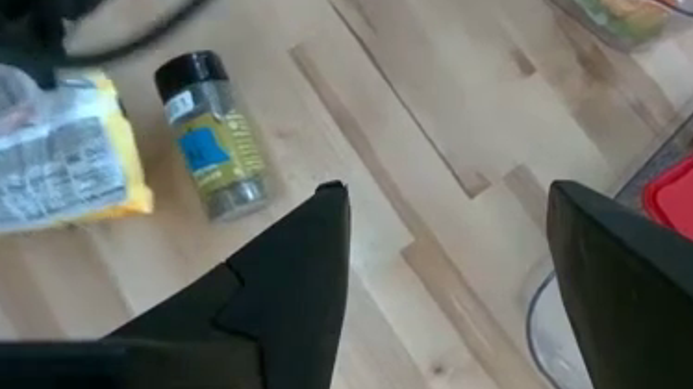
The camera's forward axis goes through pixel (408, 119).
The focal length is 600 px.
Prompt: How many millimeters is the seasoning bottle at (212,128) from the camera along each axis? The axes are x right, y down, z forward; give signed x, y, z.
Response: (-116, 8, 364)

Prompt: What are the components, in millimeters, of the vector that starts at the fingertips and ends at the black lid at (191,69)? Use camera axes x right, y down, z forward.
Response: (-142, -47, 264)

